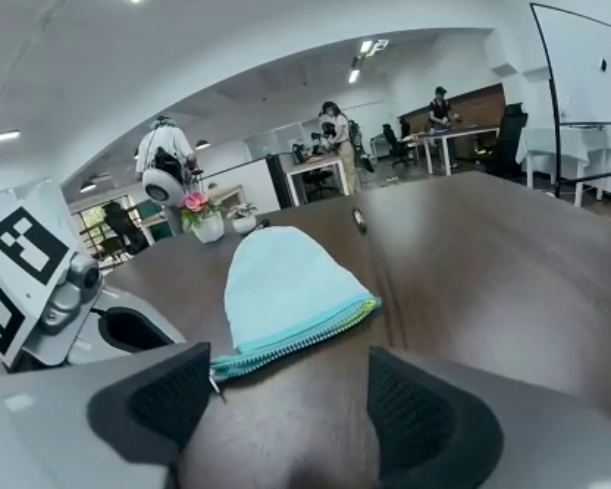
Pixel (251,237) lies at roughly 0.29 meters from the camera.
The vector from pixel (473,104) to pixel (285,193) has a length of 3.54 meters.
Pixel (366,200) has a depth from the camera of 0.57 meters.
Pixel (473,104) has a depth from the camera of 2.90 meters.
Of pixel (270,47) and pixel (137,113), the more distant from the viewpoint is pixel (137,113).
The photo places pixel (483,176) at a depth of 0.51 meters.
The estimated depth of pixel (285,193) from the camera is 2.88 meters.
